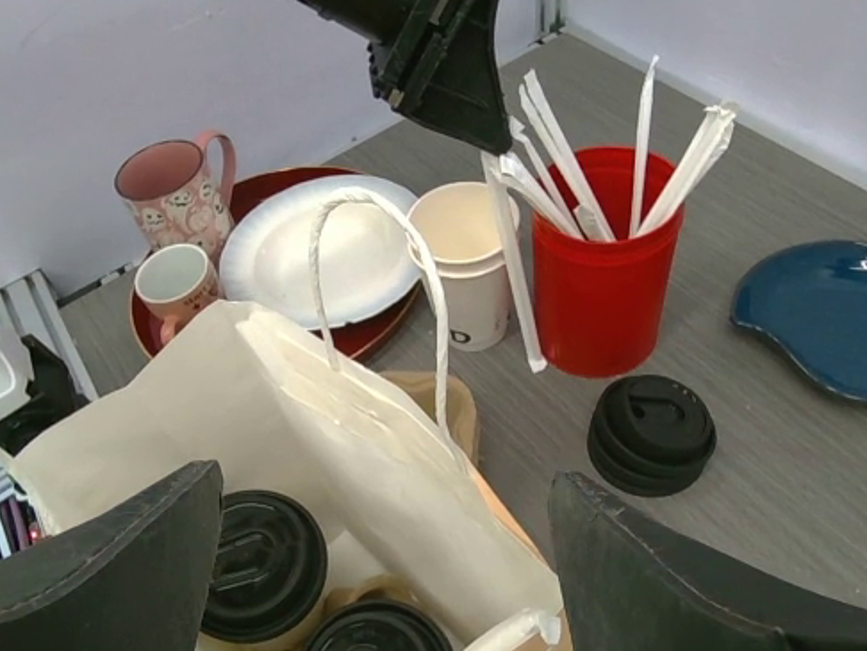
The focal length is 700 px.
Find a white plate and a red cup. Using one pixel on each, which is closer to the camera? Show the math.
White plate: at (370, 270), depth: about 67.3 cm
Red cup: at (600, 291), depth: about 50.1 cm
Comparison: 50.1 < 67.3
Closer to the camera: red cup
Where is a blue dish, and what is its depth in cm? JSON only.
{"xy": [858, 313], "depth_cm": 56.3}
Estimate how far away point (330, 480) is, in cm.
39.4
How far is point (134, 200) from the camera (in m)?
0.626
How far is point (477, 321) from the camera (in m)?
0.582
